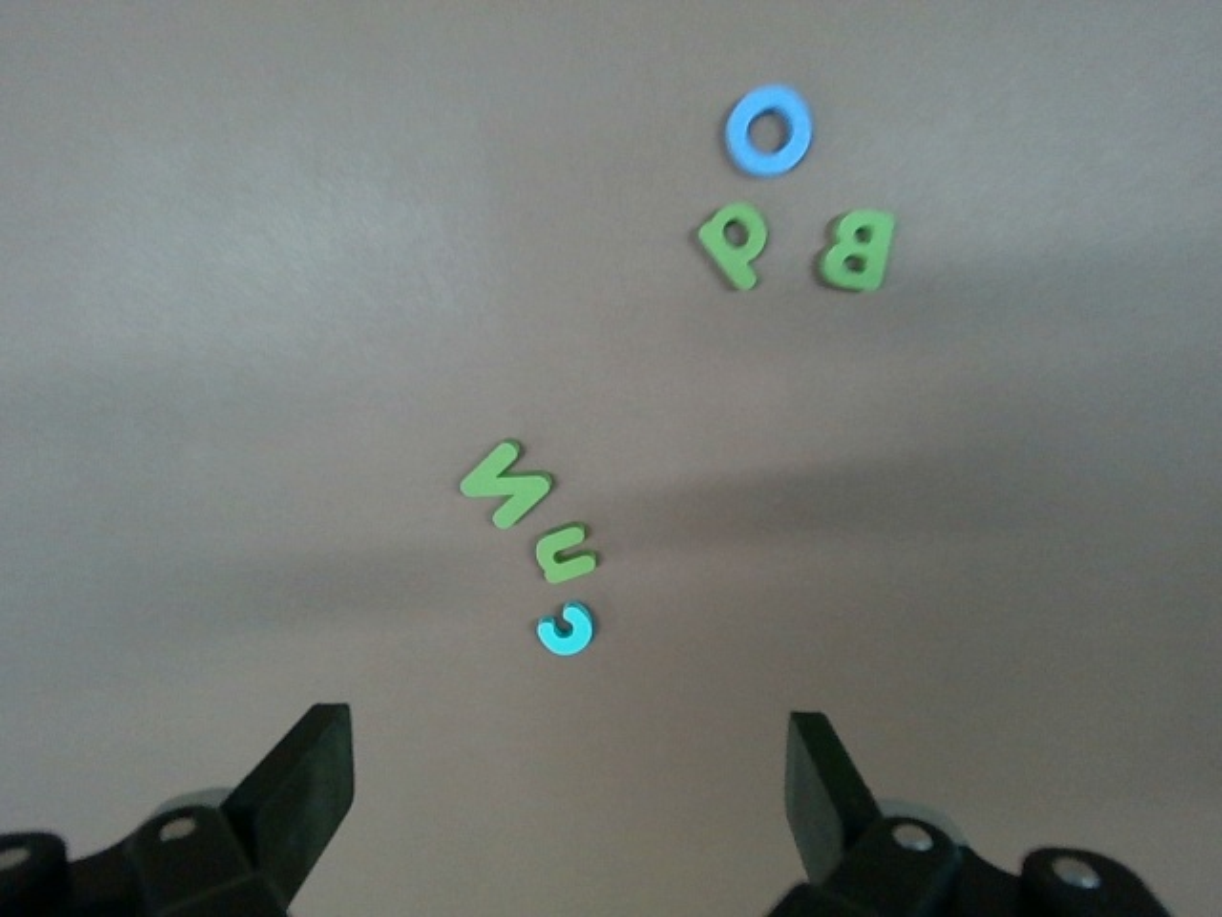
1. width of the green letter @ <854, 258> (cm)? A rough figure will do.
About 2 centimeters
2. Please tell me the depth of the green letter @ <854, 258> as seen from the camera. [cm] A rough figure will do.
About 31 centimeters
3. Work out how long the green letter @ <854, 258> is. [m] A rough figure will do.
About 0.03 meters
